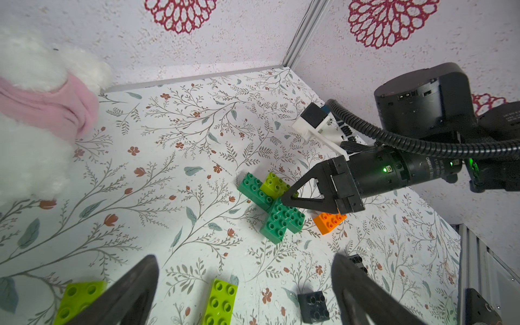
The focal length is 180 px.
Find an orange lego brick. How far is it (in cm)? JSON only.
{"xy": [327, 221], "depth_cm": 34.3}
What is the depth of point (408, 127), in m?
0.189
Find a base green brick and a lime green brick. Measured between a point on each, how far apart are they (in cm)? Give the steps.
Base green brick: at (250, 185), depth ~ 32.3 cm
Lime green brick: at (221, 301), depth ~ 22.0 cm
Gap in the image plane ~ 12.4 cm
Depth gap = 32.3 - 22.0 = 10.3 cm
Distance = sqrt(gap in the image plane**2 + depth gap**2) = sqrt(12.4**2 + 10.3**2) = 16.1 cm
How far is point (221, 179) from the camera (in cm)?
33.0
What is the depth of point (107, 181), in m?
0.263
